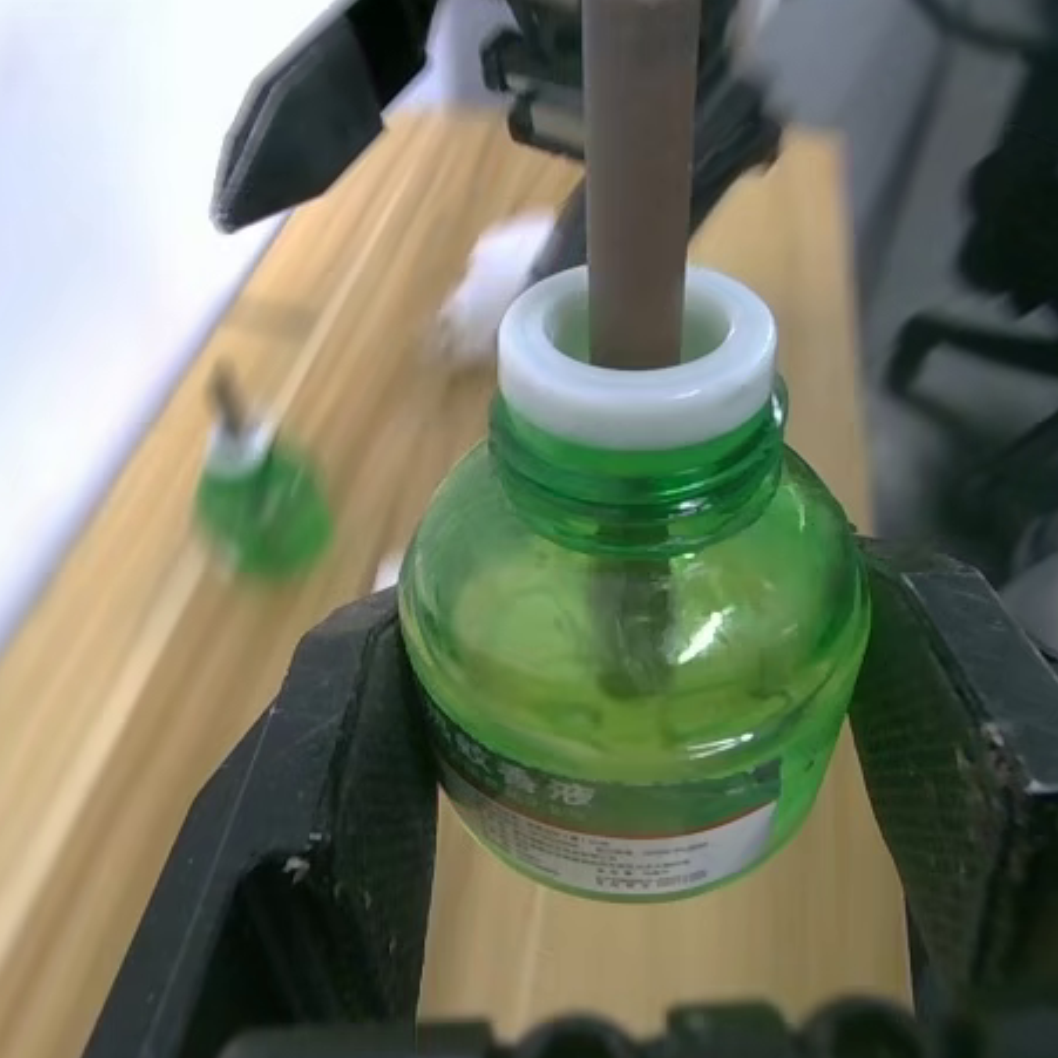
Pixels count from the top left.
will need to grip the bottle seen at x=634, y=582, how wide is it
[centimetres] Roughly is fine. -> 4 cm
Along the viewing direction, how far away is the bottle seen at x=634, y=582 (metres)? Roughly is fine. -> 0.07 m
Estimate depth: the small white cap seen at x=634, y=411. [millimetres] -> 64 mm
